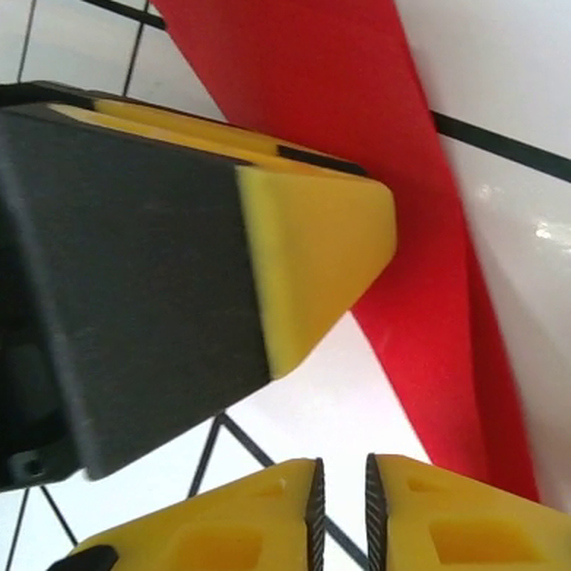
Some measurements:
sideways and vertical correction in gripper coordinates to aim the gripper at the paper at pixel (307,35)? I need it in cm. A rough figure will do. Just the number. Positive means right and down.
(-1, -6)

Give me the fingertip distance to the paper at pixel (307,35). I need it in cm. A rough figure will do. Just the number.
11

